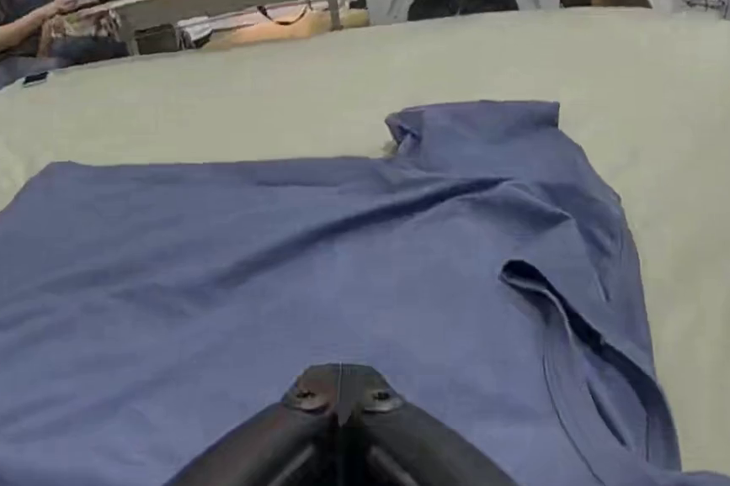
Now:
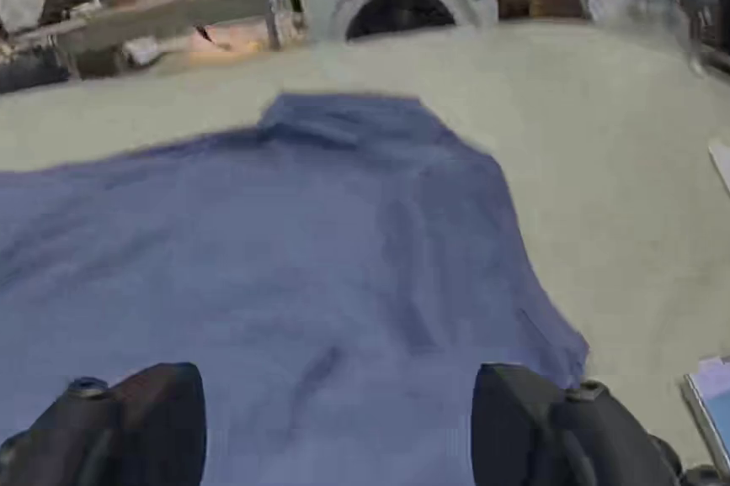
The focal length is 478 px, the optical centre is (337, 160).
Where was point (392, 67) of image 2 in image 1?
[465, 52]
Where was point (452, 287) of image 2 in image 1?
[547, 254]
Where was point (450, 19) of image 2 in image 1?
[511, 0]
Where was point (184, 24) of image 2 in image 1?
[244, 2]
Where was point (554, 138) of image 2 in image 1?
[629, 119]
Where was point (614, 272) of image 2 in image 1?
[694, 246]
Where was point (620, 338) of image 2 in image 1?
[701, 305]
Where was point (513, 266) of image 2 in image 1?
[603, 236]
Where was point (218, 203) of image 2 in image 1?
[307, 170]
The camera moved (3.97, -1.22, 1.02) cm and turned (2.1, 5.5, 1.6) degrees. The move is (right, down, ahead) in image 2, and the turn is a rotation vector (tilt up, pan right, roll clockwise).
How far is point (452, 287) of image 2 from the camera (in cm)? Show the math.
Match in image 1: (547, 254)
Lens distortion: too large to triangulate
Depth: about 30.2 cm
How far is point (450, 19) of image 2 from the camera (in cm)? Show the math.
Match in image 1: (511, 0)
Lens distortion: too large to triangulate
Depth: about 137.5 cm
